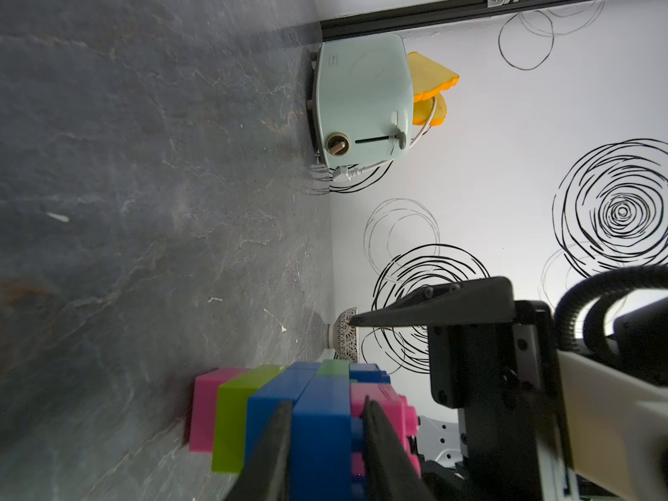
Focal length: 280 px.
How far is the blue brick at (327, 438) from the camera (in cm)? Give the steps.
Physical span: about 1.7 cm
Opposite edges: (292, 438), (350, 438)
Span in the image = 350 - 292 = 58 px
Distance = focal length * physical span / span in the image = 280 * 1.7 / 58 = 8.2 cm
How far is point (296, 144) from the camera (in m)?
0.369
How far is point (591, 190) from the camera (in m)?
0.639
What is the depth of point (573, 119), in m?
0.629
